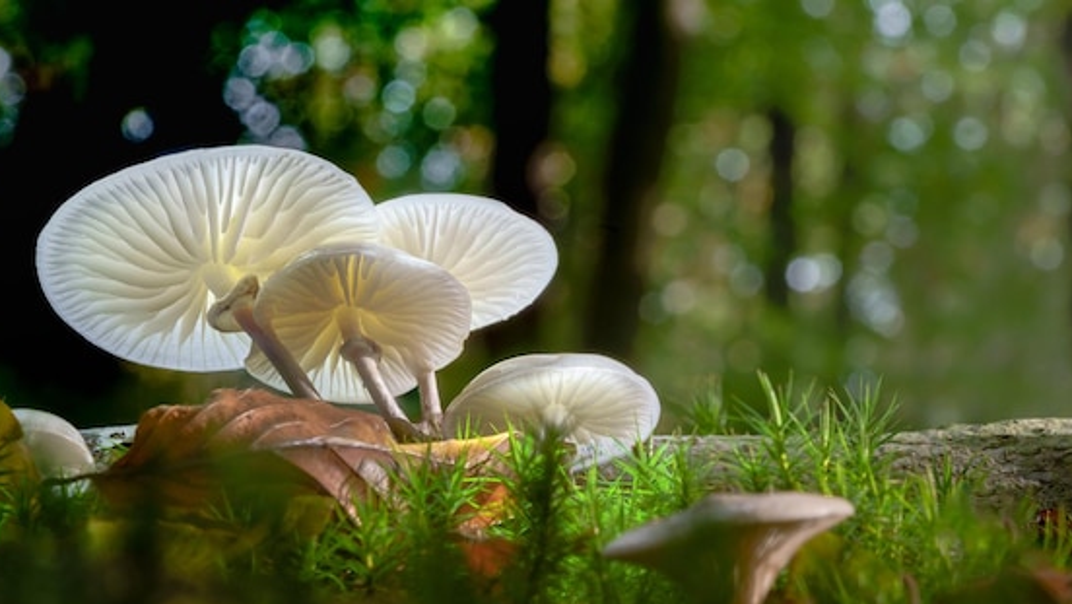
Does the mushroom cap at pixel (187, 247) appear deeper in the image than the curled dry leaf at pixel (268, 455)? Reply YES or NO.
YES
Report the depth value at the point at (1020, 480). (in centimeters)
~33.3 cm
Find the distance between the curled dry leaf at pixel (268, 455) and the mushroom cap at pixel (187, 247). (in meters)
~0.102 m
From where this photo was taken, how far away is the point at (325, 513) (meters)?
~0.262 m
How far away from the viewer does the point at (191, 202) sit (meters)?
~0.338 m
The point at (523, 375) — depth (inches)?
~12.5 in
